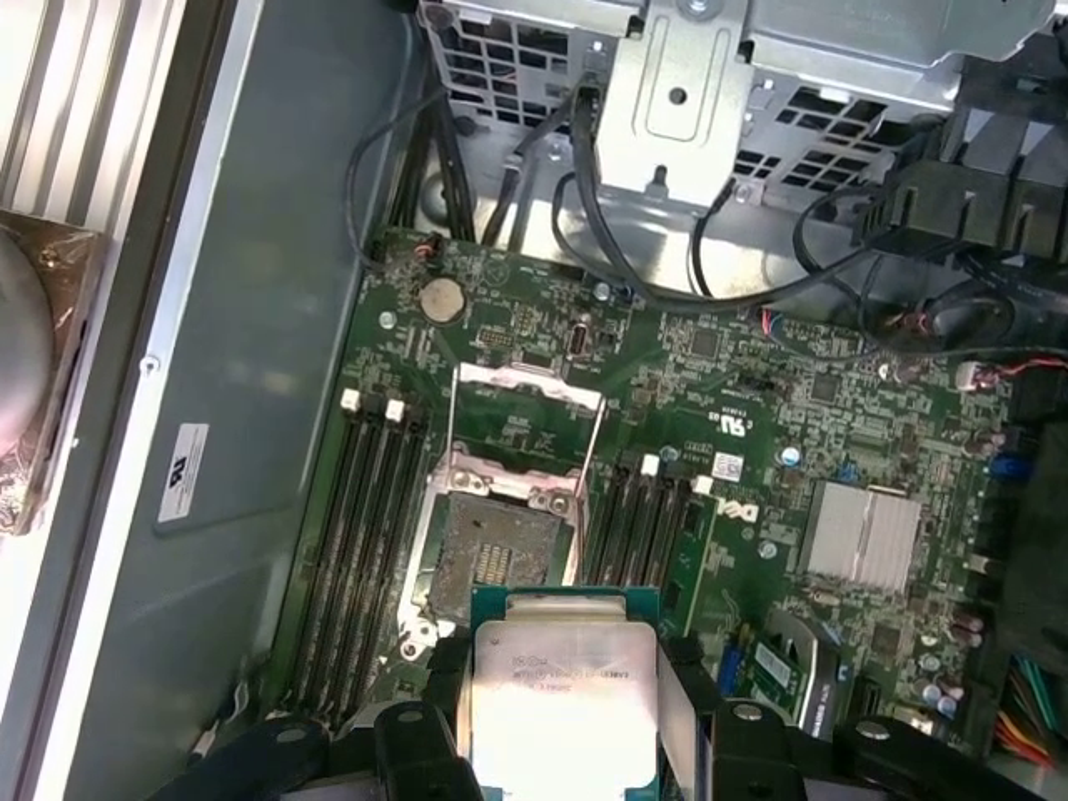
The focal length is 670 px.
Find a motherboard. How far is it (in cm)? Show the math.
Pixel: (531, 429)
Opposite edges: (316, 466), (965, 609)
Apparent size = sqrt((965 - 316)**2 + (609 - 466)**2) = 665 px
Physical size ~ 30.4 cm
Depth = focal length * physical size / apparent size = 670 * 30.4 / 665 = 30.6 cm
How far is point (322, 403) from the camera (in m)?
0.302
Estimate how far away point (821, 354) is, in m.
0.304
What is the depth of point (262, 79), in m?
0.175
